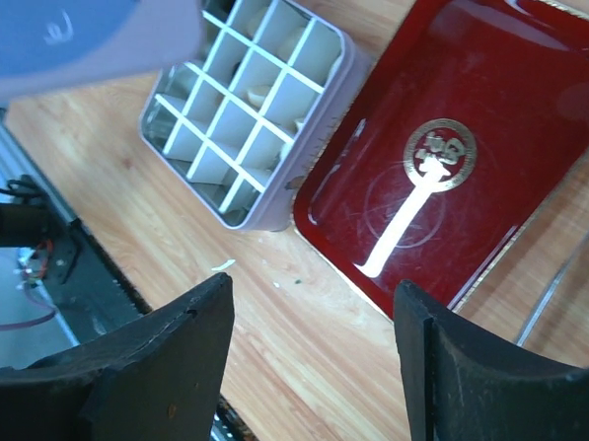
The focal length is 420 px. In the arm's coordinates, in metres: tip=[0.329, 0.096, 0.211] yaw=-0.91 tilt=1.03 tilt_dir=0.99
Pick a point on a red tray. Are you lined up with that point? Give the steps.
Red tray: at (503, 81)
Spot straight below the gripper: (448, 271)
Error right in the image ≈ 0.044 m
Error up in the image ≈ 0.135 m
Image right, in the arm's axes = (cos(yaw), sin(yaw)) = (cos(-0.91), sin(-0.91)) = (0.614, -0.790)
Image up, in the arm's axes = (-sin(yaw), cos(yaw)) = (0.790, 0.614)
Move = error right * image right + error up * image up = 0.044 * (0.614, -0.790) + 0.135 * (0.790, 0.614) = (0.134, 0.048) m
New position = tip + move = (0.329, 0.096) + (0.134, 0.048) = (0.463, 0.144) m
Distance to move = sqrt(0.134^2 + 0.048^2) = 0.142 m
Lined up (within 0.02 m)? 0.142 >= 0.02, so no
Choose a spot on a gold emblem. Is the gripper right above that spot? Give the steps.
Gold emblem: at (439, 153)
Spot straight below the gripper: (448, 271)
Error right in the image ≈ -0.003 m
Error up in the image ≈ 0.090 m
Image right, in the arm's axes = (cos(yaw), sin(yaw)) = (cos(-0.91), sin(-0.91)) = (0.614, -0.790)
Image up, in the arm's axes = (-sin(yaw), cos(yaw)) = (0.790, 0.614)
Move = error right * image right + error up * image up = -0.003 * (0.614, -0.790) + 0.090 * (0.790, 0.614) = (0.069, 0.058) m
New position = tip + move = (0.329, 0.096) + (0.069, 0.058) = (0.398, 0.154) m
Distance to move = sqrt(0.069^2 + 0.058^2) = 0.090 m
Lined up (within 0.02 m)? 0.090 >= 0.02, so no
